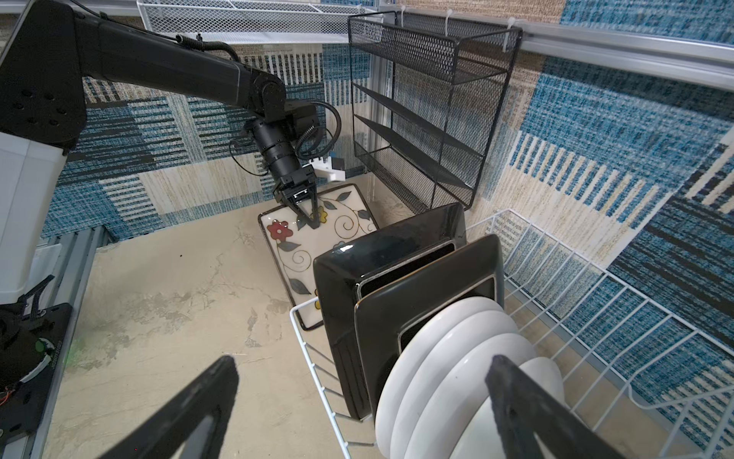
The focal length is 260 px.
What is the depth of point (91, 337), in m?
0.412
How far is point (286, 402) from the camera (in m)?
0.356
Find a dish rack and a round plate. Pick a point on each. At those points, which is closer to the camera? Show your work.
Dish rack: at (648, 373), depth ≈ 38.2 cm
Round plate: at (487, 324), depth ≈ 25.2 cm
Compare the depths: 25.2 < 38.2
Closer to the camera: round plate
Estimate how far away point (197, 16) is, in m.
0.470
